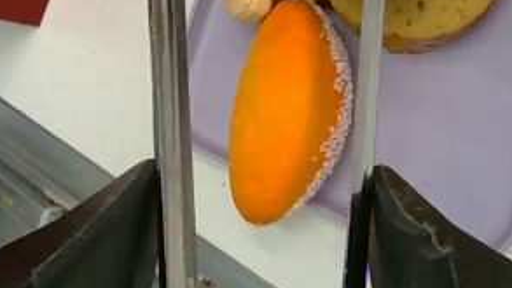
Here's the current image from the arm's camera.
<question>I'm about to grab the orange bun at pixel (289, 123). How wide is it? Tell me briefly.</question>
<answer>That'd be about 0.060 m.</answer>
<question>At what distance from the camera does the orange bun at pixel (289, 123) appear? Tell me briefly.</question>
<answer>0.335 m from the camera.</answer>
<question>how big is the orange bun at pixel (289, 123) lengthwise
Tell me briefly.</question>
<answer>I'd put the orange bun at pixel (289, 123) at 0.112 m.</answer>
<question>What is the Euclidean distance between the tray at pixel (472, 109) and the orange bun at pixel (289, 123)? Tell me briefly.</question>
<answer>Around 0.093 m.</answer>
